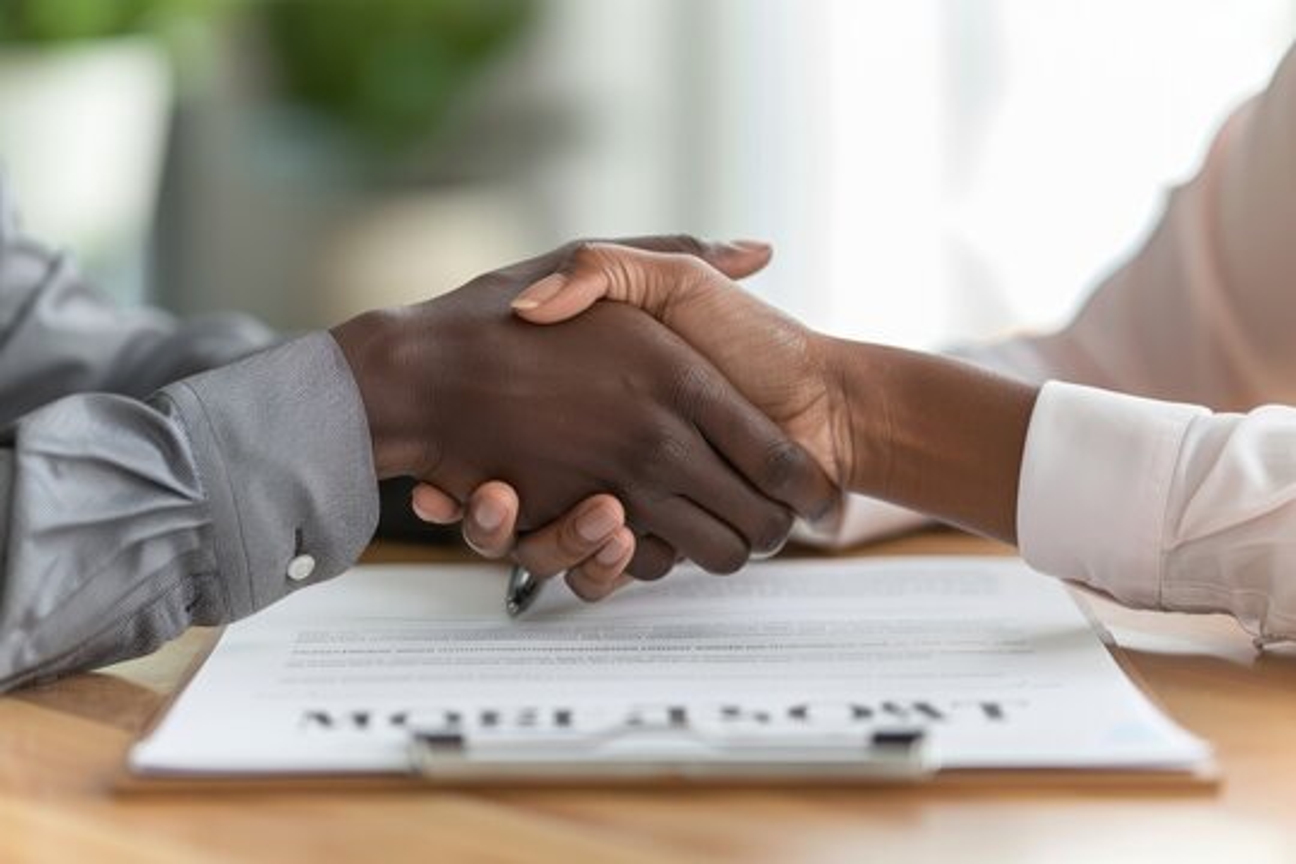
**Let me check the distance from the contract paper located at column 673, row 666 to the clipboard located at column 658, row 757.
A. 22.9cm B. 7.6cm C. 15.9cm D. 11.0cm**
B

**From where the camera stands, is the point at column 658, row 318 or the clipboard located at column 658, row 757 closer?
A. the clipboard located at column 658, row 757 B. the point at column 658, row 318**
A

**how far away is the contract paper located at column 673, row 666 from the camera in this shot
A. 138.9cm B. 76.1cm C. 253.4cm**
B

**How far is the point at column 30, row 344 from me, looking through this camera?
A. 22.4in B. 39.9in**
B

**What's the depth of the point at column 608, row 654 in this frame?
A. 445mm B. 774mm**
B

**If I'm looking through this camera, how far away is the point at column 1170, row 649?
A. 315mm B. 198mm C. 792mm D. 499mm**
C

